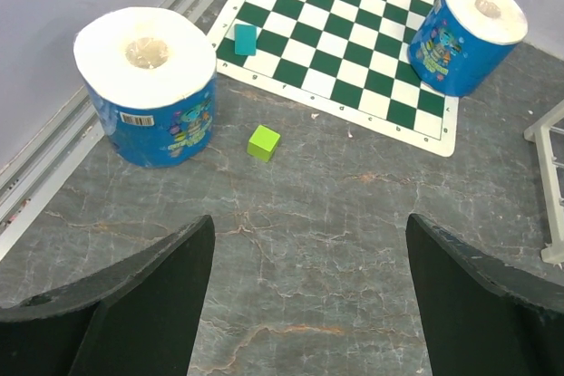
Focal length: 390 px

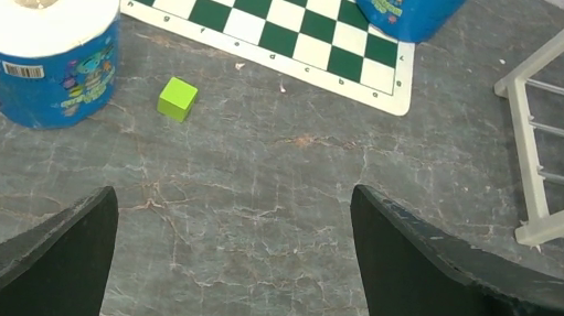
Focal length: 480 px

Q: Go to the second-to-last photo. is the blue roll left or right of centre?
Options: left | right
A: left
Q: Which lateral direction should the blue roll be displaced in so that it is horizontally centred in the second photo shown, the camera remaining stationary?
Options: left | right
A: right
